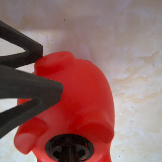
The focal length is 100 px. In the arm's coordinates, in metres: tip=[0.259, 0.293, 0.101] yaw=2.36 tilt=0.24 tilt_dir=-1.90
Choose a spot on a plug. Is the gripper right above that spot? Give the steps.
Plug: at (51, 146)
Spot straight below the gripper: (75, 107)
Gap right in the image ≈ -0.015 m
Gap up in the image ≈ 0.008 m (as if seen from straight overhead; perspective puts the point's pixel below the landing spot)
Image right, in the arm's axes = (cos(yaw), sin(yaw)) = (cos(2.36), sin(2.36)) = (-0.710, 0.704)
Image up, in the arm's axes = (-sin(yaw), cos(yaw)) = (-0.704, -0.710)
Move = gap right * image right + gap up * image up = -0.015 * (-0.710, 0.704) + 0.008 * (-0.704, -0.710) = (0.005, -0.016) m
Goal = tip + move = (0.259, 0.293) + (0.005, -0.016) = (0.264, 0.277) m
Distance to move = sqrt(0.005^2 + (-0.016)^2) = 0.017 m
Lined up (within 0.02 m)? 0.017 < 0.02, so yes
